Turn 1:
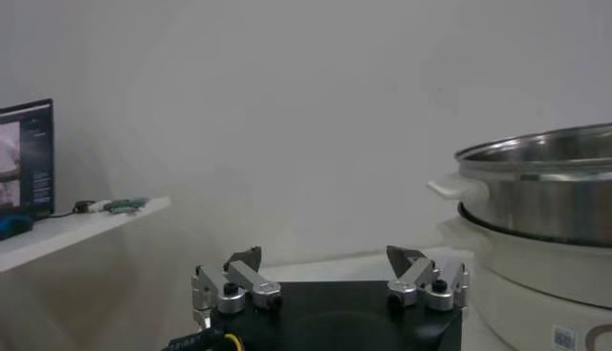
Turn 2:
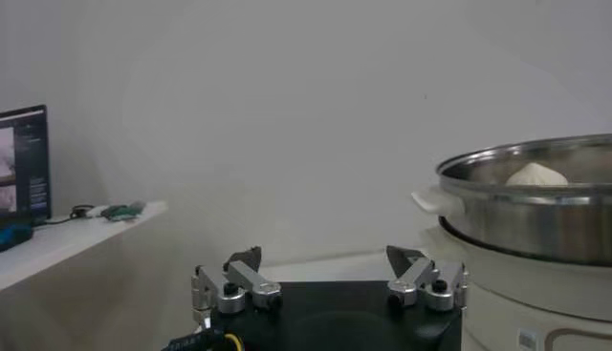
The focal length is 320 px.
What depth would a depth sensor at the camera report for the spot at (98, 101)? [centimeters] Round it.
74
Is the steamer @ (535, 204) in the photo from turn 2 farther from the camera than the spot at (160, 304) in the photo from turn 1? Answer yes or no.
no
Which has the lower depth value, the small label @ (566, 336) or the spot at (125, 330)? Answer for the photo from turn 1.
small label @ (566, 336)
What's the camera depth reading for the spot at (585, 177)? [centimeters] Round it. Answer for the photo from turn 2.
45
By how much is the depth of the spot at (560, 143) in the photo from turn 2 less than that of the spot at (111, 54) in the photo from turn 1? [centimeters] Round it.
24
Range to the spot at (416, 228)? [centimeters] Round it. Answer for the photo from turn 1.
67
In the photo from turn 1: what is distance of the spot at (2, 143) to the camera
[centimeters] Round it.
67
